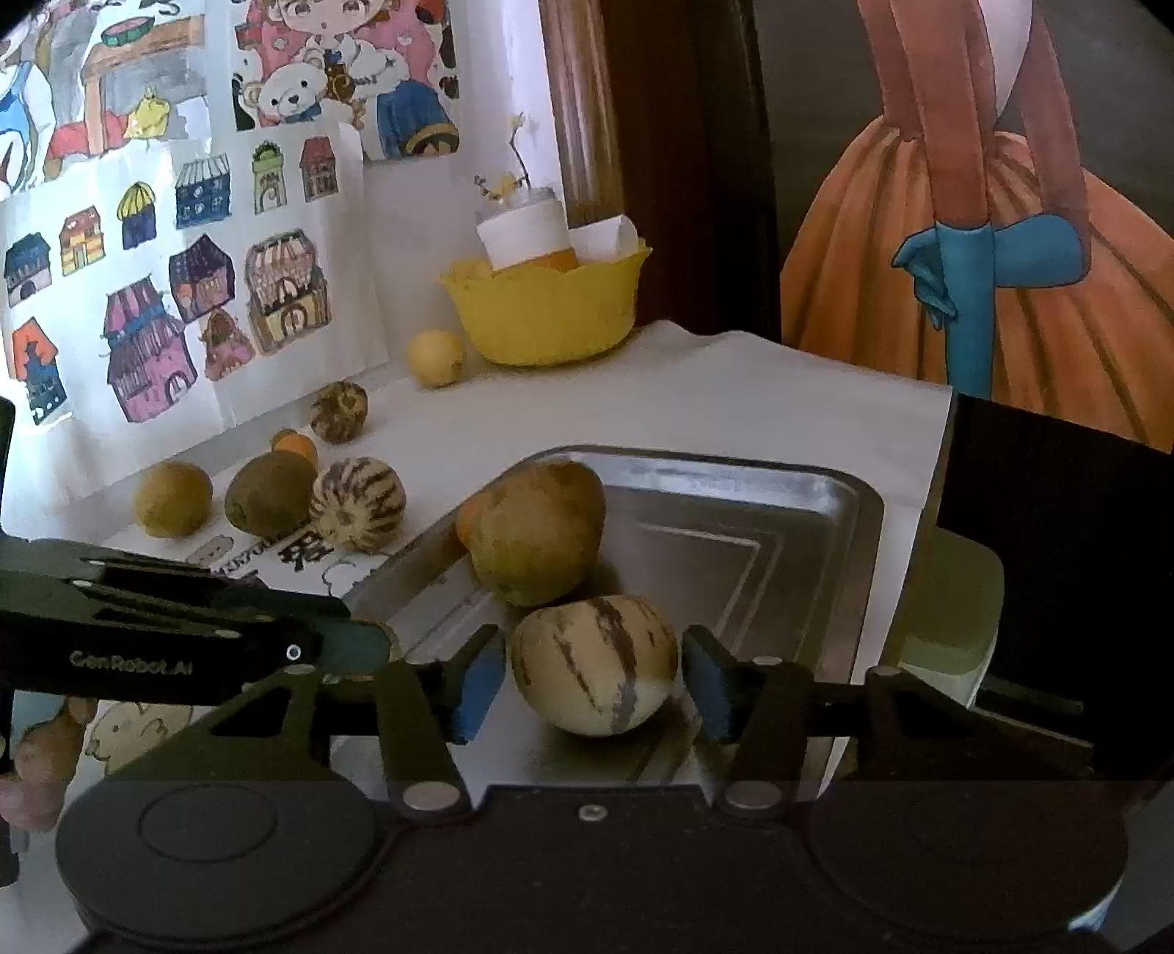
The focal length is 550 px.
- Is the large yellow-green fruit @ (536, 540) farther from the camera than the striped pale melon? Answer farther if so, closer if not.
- farther
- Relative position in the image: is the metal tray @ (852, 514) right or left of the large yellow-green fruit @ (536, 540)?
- right
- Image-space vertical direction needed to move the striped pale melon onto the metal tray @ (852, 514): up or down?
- up
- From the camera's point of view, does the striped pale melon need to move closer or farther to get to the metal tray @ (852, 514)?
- farther
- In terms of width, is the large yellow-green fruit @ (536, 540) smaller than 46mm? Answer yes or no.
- no
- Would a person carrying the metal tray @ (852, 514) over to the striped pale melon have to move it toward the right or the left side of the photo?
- left
